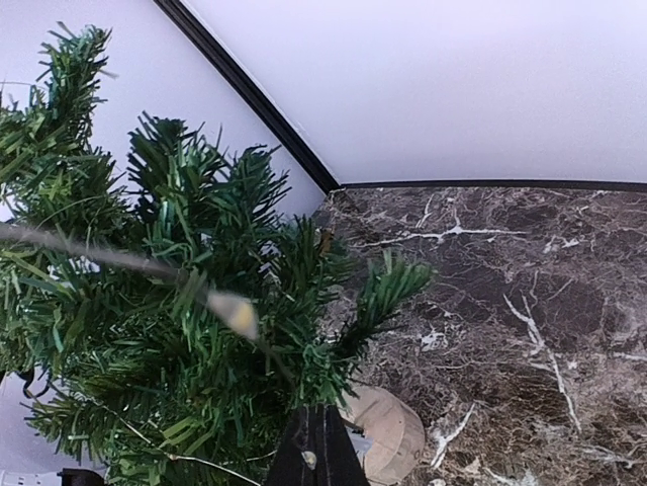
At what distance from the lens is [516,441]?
8.98 inches

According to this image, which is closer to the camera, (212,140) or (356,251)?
(356,251)

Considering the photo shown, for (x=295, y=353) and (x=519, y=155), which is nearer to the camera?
(x=295, y=353)

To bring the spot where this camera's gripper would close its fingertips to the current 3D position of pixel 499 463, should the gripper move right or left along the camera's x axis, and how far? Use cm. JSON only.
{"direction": "right", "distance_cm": 15.7}

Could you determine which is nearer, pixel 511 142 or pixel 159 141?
pixel 159 141

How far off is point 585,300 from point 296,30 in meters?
0.529

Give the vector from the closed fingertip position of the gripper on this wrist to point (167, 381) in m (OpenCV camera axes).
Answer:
(-0.062, 0.005, 0.034)

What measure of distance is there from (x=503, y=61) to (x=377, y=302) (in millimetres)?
342

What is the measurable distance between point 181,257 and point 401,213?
463 mm

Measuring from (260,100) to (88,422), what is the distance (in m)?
0.675

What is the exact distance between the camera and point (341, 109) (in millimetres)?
578

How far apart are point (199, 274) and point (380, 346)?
1.042 feet

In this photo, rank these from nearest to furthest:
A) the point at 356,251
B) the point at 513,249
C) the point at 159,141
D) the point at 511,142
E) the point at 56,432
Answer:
the point at 56,432 → the point at 159,141 → the point at 513,249 → the point at 511,142 → the point at 356,251

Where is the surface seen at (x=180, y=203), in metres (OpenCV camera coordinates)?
(-0.053, -0.016, 0.130)

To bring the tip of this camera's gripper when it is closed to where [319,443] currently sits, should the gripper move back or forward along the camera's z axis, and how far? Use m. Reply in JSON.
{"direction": "back", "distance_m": 0.022}

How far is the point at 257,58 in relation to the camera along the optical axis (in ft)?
1.918

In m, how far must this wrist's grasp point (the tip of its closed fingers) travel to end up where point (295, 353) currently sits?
0.037

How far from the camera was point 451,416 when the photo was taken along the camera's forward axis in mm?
285

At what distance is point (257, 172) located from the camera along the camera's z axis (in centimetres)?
14.7

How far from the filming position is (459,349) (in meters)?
0.329

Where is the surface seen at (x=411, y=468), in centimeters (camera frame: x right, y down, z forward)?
(9.1, 20.8, 26.7)

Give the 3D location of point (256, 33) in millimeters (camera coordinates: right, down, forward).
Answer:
(-102, -367, 526)

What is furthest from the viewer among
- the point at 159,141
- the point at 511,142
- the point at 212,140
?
the point at 212,140

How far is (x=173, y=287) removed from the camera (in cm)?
12.6

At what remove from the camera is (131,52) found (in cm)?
53.2

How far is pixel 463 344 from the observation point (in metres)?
0.329

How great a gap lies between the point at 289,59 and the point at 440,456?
1.980 feet
